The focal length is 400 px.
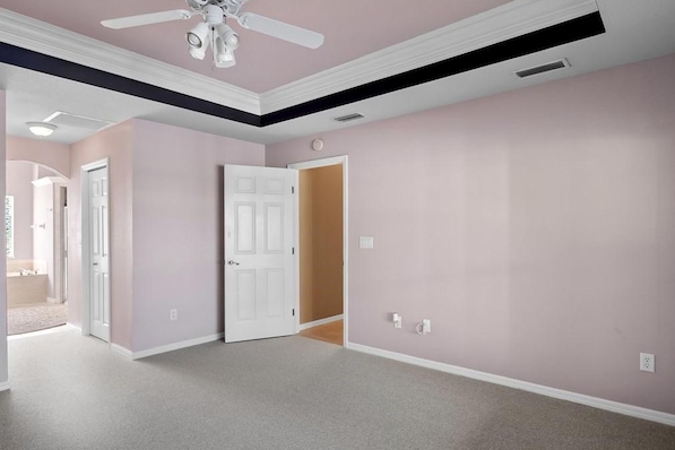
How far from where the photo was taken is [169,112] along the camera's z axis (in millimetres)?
3774

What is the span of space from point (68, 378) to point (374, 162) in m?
3.45

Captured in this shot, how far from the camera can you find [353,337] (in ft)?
14.0

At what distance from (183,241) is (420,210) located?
2.59 meters

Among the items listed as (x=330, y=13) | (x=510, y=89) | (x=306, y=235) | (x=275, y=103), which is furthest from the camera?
(x=306, y=235)

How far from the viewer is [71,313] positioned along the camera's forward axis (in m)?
5.20

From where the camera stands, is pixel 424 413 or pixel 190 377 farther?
pixel 190 377

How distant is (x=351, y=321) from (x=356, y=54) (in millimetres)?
2652

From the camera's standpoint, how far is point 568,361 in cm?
298

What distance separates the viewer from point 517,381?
3.21 meters

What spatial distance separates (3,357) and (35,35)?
247 centimetres

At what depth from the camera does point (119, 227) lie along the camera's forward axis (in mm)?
4159

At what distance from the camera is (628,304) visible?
9.09ft

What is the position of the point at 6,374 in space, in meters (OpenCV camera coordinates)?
(-2.66, 1.20, 3.12)

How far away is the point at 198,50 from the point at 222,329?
3.51 metres

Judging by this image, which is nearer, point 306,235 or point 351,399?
point 351,399

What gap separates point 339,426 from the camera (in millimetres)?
2575

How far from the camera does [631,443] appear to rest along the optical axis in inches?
94.6

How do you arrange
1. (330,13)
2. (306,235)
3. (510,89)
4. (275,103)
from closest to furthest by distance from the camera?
(330,13) → (510,89) → (275,103) → (306,235)

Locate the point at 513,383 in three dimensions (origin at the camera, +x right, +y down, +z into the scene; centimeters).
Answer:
(142, 129, 322)

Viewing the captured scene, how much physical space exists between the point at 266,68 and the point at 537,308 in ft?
9.86

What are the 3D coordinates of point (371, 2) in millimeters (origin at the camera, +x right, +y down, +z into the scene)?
(211, -1394, 2507)

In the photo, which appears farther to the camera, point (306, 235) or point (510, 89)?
point (306, 235)
